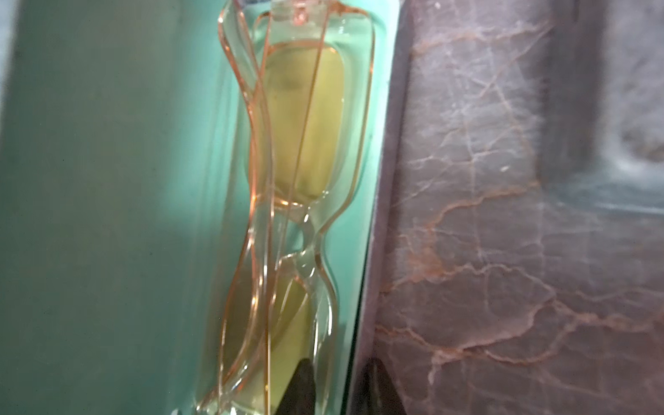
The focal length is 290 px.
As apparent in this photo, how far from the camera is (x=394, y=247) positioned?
99mm

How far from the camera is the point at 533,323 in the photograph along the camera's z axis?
8.3 centimetres

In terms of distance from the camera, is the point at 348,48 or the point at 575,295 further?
the point at 348,48

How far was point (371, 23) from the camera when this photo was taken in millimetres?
100

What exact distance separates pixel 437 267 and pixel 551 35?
0.077 m

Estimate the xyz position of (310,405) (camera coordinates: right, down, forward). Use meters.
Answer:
(-0.006, 0.053, 0.081)

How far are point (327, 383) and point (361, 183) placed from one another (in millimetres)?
62

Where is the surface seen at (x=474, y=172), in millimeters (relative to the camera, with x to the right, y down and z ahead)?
(47, -11, 93)

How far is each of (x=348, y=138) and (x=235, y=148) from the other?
43 millimetres

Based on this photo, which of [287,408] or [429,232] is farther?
[429,232]

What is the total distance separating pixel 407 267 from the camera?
3.80 inches

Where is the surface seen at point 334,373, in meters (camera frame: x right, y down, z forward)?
(0.001, 0.050, 0.091)

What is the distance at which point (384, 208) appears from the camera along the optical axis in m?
0.098

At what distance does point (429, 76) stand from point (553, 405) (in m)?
0.103

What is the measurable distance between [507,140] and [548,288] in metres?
0.044

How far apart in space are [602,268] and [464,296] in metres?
0.038

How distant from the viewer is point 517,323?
0.085m

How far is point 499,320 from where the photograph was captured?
8.6 centimetres

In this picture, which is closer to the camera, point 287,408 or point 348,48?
point 287,408

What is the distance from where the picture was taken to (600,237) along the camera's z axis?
0.080 metres

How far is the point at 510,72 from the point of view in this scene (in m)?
0.092
